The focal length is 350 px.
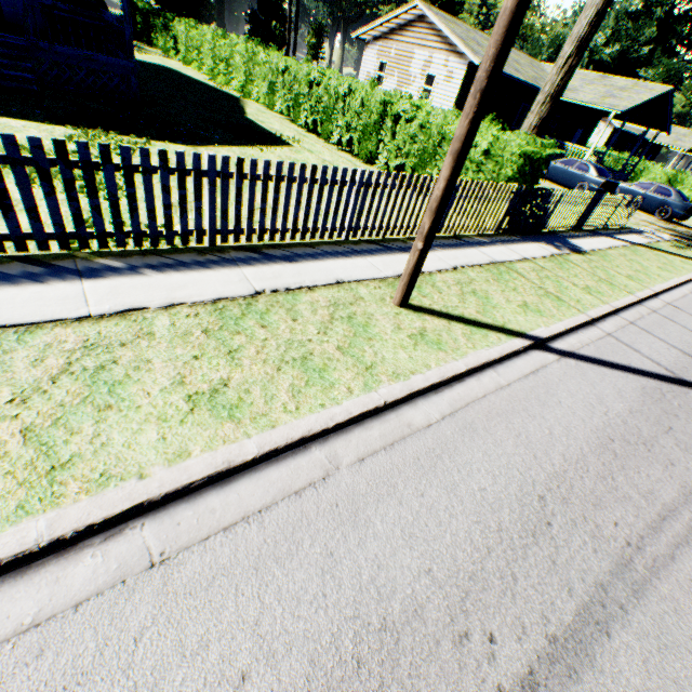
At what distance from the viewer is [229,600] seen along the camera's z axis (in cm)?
204

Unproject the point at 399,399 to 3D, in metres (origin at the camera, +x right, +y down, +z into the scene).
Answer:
(0.55, 0.55, 3.58)

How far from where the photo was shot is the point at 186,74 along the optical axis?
21.1 meters

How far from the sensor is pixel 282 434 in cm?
288

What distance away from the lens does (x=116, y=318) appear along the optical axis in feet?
11.3

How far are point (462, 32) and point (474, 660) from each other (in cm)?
2987

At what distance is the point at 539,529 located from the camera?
288 centimetres

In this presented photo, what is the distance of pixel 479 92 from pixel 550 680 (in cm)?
472

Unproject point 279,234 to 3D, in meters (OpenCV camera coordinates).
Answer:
(-1.10, -1.85, 5.72)

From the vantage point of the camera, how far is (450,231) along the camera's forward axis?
8.26m

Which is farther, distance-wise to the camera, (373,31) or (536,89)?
(373,31)

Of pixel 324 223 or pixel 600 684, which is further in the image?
pixel 324 223

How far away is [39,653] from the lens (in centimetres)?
171

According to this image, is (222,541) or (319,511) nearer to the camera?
(222,541)

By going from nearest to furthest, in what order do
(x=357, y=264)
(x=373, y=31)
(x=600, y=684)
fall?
(x=600, y=684), (x=357, y=264), (x=373, y=31)

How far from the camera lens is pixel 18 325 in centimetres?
311

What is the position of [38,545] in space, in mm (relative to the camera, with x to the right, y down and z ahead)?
(-1738, 1127, 1955)

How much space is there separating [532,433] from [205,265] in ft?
14.7

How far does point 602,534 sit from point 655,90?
34735 millimetres

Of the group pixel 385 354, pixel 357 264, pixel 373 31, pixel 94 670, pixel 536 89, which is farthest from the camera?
pixel 373 31

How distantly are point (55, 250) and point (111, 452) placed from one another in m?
3.29

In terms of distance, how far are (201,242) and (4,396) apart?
3.15 m

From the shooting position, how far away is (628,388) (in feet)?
16.2
